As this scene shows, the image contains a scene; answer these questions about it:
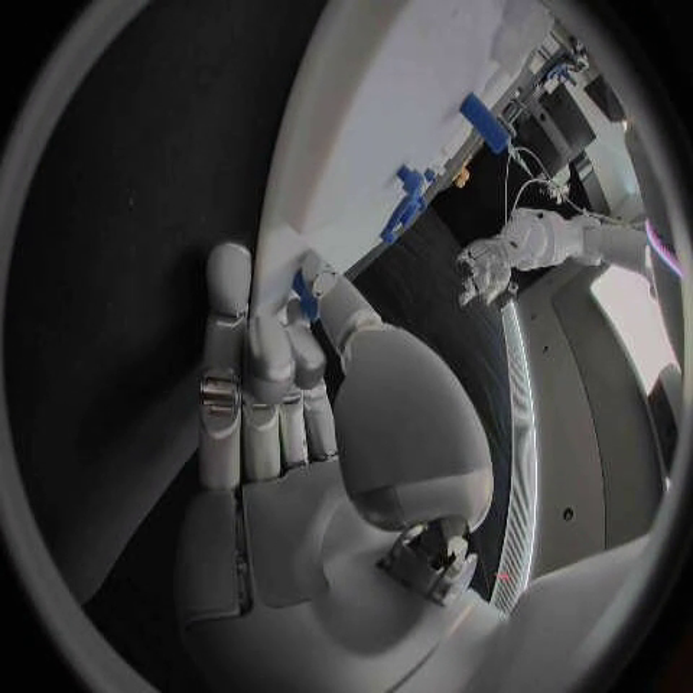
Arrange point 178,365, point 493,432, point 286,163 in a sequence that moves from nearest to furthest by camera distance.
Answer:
point 286,163, point 178,365, point 493,432

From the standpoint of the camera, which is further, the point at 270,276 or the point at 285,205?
the point at 270,276

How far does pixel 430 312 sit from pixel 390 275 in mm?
338

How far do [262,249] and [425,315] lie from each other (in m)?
1.209

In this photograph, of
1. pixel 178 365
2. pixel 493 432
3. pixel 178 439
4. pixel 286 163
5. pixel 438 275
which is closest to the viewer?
pixel 286 163

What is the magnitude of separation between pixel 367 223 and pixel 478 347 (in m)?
1.628

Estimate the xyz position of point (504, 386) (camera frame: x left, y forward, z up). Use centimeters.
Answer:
(-145.0, 135.6, -28.7)

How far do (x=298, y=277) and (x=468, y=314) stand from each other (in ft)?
5.978

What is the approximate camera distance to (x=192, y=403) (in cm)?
12.5

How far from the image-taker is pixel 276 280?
0.106 meters

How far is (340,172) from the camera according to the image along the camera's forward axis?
0.188 ft

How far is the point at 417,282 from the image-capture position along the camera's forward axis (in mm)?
1277

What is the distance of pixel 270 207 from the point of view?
0.211ft

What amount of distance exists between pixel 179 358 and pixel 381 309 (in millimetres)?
952

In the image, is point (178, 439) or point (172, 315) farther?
point (178, 439)

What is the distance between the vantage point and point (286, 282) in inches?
4.68

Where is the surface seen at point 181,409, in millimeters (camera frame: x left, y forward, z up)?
(116, 111, -37)

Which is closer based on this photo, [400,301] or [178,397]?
[178,397]

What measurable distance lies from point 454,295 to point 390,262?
0.696 meters

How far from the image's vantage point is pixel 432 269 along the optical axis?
148.2 cm

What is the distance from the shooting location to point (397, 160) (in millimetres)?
86

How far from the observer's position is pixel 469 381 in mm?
1100

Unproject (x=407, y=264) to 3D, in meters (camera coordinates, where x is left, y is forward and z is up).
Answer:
(-0.481, 1.308, 0.464)
